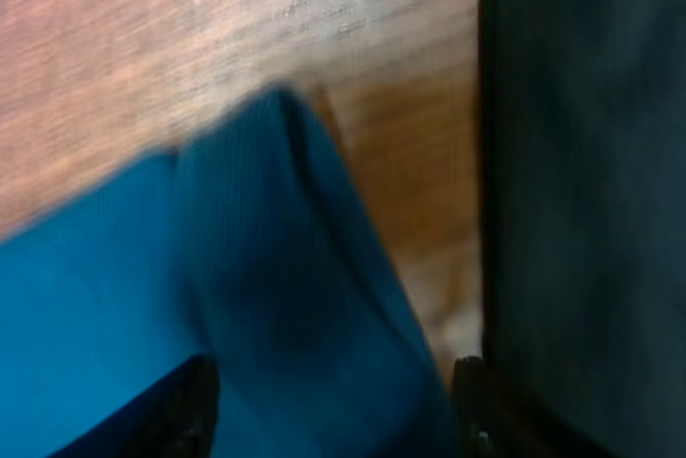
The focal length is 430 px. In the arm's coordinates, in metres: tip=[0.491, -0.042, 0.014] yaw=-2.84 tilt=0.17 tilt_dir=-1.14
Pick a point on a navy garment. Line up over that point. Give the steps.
Navy garment: at (215, 258)
Where the gripper would land: (335, 339)
Gap right in the picture ≈ -0.030 m
Gap up in the picture ≈ 0.022 m
Picture right, in the arm's axes = (cos(yaw), sin(yaw)) = (cos(-2.84), sin(-2.84)) = (-0.955, -0.297)
Picture up, in the arm's axes = (-sin(yaw), cos(yaw)) = (0.297, -0.955)
Move = gap right · picture right + gap up · picture up = -0.030 · (-0.955, -0.297) + 0.022 · (0.297, -0.955) = (0.035, -0.012) m
Goal = tip + move = (0.491, -0.042) + (0.035, -0.012) = (0.526, -0.054) m
Length of the move = √(0.035² + (-0.012)²) = 0.037 m
Lined up already (within 0.02 m)? 0.037 ≥ 0.02, so no
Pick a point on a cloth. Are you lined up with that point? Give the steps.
Cloth: at (620, 66)
Where the gripper would land: (335, 339)
Gap right in the picture ≈ 0.058 m
Gap up in the picture ≈ 0.067 m
Picture right, in the arm's axes = (cos(yaw), sin(yaw)) = (cos(-2.84), sin(-2.84)) = (-0.955, -0.297)
Picture up, in the arm's axes = (-sin(yaw), cos(yaw)) = (0.297, -0.955)
Move = gap right · picture right + gap up · picture up = 0.058 · (-0.955, -0.297) + 0.067 · (0.297, -0.955) = (-0.035, -0.081) m
Goal = tip + move = (0.491, -0.042) + (-0.035, -0.081) = (0.456, -0.123) m
Length of the move = √((-0.035)² + (-0.081)²) = 0.088 m
Lined up (within 0.02 m)? 0.088 ≥ 0.02, so no
